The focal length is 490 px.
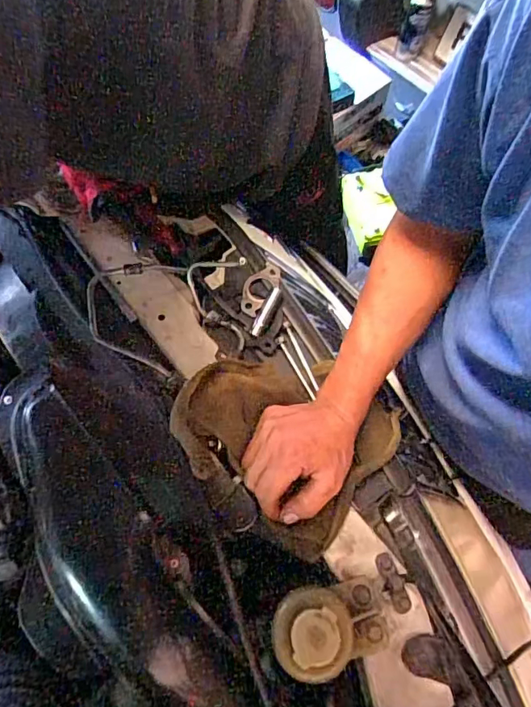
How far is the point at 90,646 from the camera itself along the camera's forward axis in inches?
17.85

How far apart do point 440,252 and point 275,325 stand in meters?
0.21

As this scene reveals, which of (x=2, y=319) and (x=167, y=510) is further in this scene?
(x=2, y=319)

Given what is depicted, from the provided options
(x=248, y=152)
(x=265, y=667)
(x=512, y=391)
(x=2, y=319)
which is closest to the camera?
(x=512, y=391)

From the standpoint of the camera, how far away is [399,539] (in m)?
0.51

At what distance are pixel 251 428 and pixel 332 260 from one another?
0.44 m

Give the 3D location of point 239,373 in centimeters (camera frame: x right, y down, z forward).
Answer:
(-2.8, 2.0, 52.3)

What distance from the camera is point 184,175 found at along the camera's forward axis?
63.6 centimetres

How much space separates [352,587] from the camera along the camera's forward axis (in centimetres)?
47.8

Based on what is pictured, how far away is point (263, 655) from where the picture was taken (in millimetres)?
471

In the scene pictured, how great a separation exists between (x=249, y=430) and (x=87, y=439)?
0.523ft

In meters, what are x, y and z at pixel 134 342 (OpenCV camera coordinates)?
(-0.142, -0.013, 0.536)

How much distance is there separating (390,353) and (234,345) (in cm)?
18.4

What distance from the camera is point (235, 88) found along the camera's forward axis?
1.817 ft

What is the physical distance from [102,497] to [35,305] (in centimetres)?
22.6

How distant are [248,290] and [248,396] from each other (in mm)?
152

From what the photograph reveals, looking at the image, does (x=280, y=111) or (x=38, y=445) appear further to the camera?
(x=280, y=111)

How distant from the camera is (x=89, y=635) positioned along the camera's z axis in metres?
0.46

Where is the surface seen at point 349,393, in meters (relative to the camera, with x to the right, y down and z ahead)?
(0.082, 0.038, 0.491)

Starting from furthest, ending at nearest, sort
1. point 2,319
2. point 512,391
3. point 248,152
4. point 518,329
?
1. point 248,152
2. point 2,319
3. point 512,391
4. point 518,329

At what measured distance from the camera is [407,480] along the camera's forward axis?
54.9 centimetres

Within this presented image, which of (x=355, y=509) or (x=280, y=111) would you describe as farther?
(x=280, y=111)

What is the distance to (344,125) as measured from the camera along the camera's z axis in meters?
1.77
